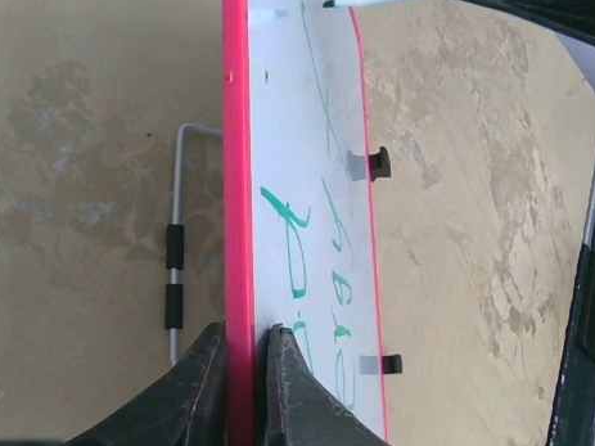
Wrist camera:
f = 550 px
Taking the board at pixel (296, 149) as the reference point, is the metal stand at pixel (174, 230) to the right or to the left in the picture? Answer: Left
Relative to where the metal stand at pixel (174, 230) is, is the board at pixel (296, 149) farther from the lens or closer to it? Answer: Closer
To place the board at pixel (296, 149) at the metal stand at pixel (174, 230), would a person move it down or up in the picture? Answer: Down
